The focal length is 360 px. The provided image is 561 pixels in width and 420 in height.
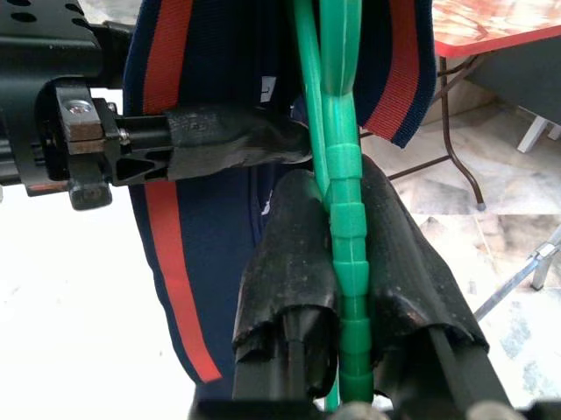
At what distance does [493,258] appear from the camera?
107.9 cm

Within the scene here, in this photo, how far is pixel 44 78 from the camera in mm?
100

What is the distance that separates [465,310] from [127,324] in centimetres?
99.5

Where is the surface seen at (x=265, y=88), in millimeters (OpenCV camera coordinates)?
(-6, -50, 151)

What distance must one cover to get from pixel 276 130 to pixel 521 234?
51.17 inches

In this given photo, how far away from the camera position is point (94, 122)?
97 mm

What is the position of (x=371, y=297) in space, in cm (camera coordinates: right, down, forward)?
(1.5, 1.5, 5.8)

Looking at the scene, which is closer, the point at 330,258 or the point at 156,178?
the point at 330,258

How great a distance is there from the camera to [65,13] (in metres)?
0.115

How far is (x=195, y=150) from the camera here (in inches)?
4.56

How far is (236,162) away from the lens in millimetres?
129

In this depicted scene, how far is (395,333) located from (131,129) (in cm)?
9.1

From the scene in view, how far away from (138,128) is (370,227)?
0.078m

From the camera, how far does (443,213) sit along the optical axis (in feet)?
3.941

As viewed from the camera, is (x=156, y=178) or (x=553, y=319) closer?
(x=156, y=178)

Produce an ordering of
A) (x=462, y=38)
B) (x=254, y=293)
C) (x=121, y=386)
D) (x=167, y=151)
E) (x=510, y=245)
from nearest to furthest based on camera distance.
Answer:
1. (x=254, y=293)
2. (x=167, y=151)
3. (x=462, y=38)
4. (x=121, y=386)
5. (x=510, y=245)

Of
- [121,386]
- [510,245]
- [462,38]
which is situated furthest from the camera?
[510,245]

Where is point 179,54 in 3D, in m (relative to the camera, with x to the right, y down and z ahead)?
(-0.033, -0.051, 0.117)

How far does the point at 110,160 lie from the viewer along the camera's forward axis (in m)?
0.105

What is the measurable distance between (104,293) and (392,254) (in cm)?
105.4

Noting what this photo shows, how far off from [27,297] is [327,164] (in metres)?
1.146

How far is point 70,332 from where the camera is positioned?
89.6 cm
